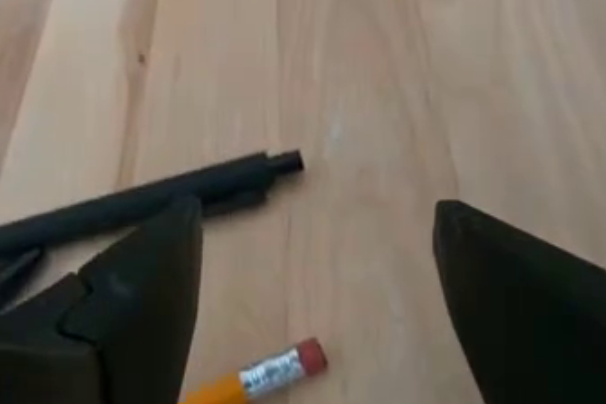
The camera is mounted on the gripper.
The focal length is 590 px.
Prompt: What is the forward (approach-axis) distance from the jaw tips to the black pen at (232, 183)?
A: 7.4 cm
B: 5.0 cm
Response: B

Prompt: Say whether the black pen at (232, 183) is left of the gripper.
A: Yes
B: No
Response: A

Prompt: camera image wise should i go up or down to be aiming at the orange pencil at (288, 366)
A: up
B: down
Response: B

Prompt: tcp to the orange pencil at (288, 366) along the approach axis, how far
Response: 1.2 cm

